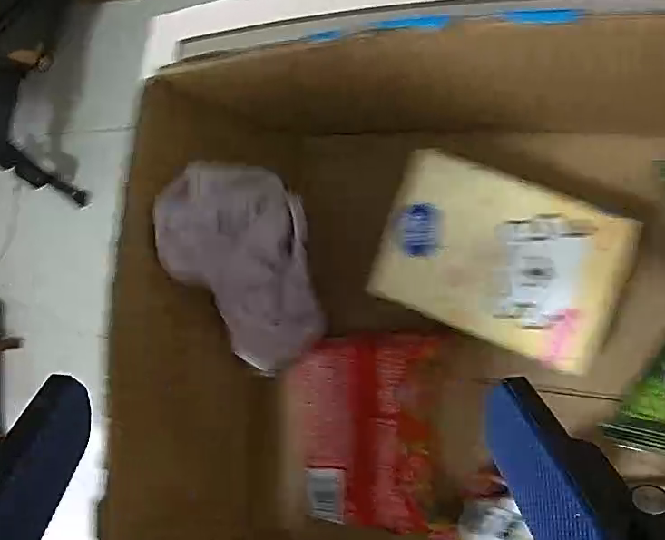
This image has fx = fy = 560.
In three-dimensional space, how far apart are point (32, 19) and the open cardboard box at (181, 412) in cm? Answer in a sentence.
My estimate is 184.2 cm.
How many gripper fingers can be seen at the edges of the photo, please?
There are two gripper fingers visible.
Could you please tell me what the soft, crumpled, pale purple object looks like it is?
It looks like a bunched-up piece of cloth.
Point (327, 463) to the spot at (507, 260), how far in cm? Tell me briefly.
Just about 13.1 cm.
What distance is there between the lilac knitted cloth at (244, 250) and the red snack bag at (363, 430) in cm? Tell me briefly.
Around 10.0 cm.
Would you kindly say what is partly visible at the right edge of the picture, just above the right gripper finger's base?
A green packet
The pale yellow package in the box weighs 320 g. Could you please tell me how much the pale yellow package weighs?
The pale yellow package weighs 320 g.
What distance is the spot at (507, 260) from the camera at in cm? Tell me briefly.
Roughly 21.2 cm.
